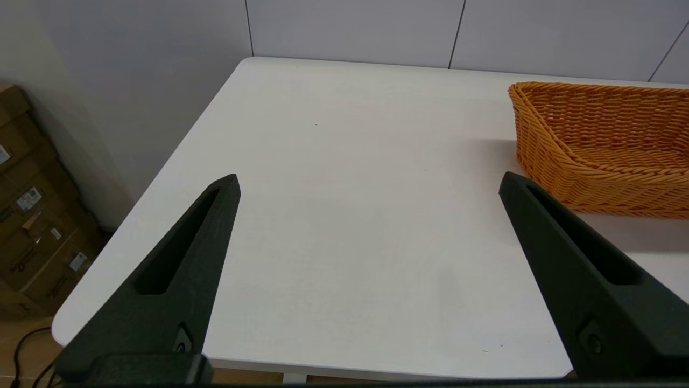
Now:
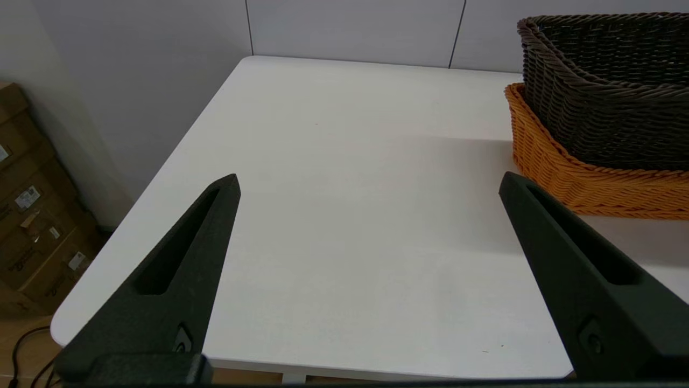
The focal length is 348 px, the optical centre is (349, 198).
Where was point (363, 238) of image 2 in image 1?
[364, 238]
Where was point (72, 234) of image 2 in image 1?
[74, 235]
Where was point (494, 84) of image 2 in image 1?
[496, 84]
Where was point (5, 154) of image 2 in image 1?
[7, 156]
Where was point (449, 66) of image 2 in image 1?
[449, 66]
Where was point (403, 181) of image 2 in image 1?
[405, 180]
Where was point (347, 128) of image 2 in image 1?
[348, 128]
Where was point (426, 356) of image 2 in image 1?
[428, 356]
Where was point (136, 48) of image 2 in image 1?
[137, 49]
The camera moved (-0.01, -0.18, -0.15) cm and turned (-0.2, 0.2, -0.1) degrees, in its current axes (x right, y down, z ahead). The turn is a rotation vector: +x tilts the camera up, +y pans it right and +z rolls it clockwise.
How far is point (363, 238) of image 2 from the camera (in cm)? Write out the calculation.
Match in image 1: (364, 238)
Lens distortion: small
Corrected for the turn = (364, 238) rotated by (0.2, -0.2, 0.1) degrees = (363, 237)
Disparity in y = 237 - 238 = -1 px, too small to triangulate
Estimated depth ≈ 36.0 cm
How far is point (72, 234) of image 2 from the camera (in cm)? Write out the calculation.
Match in image 1: (74, 235)
Lens distortion: small
Corrected for the turn = (74, 235) rotated by (0.2, -0.2, 0.1) degrees = (72, 233)
Disparity in y = 233 - 234 = -1 px, too small to triangulate
Estimated depth ≈ 93.7 cm
